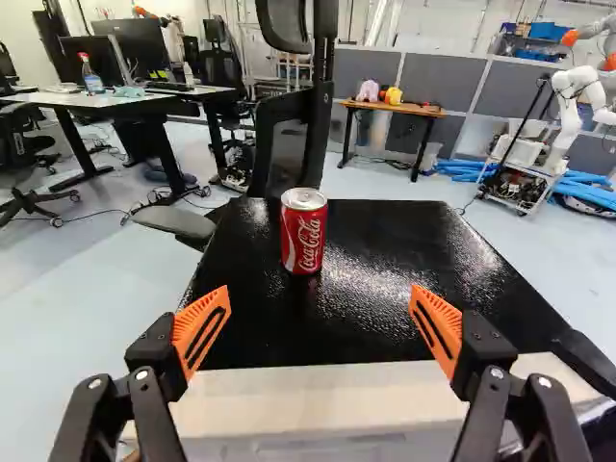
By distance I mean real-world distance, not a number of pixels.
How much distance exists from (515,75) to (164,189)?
3.59 m

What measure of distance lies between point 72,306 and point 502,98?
3.86 metres

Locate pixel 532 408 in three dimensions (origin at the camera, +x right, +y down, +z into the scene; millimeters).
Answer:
(94, 73, 96)

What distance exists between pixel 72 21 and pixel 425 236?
7.49 meters

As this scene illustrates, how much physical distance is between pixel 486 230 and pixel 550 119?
54.70 inches

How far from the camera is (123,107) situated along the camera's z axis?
4.004 feet

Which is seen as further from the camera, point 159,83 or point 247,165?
point 247,165

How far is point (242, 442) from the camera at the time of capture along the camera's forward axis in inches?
7.87

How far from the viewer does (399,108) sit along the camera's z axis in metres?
2.31

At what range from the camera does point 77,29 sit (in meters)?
4.18

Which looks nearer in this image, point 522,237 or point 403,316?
point 403,316

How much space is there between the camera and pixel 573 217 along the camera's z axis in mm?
2171

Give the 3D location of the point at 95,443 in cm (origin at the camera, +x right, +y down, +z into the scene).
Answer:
(-8.3, 7.5, 8.1)

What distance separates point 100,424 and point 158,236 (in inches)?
71.65

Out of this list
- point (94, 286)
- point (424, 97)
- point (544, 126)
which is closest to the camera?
point (94, 286)

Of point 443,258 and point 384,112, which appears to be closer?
point 443,258

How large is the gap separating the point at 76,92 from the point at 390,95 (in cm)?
265.9

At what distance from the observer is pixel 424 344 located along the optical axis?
26.4 centimetres

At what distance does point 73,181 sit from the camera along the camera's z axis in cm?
215.5

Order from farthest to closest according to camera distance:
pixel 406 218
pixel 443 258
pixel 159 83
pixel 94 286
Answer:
pixel 159 83 > pixel 94 286 > pixel 406 218 > pixel 443 258

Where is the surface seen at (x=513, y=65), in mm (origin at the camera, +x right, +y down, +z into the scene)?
(1917, -1716, 2142)

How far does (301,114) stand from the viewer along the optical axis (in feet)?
1.90

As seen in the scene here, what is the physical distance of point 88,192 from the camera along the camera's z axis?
6.689ft
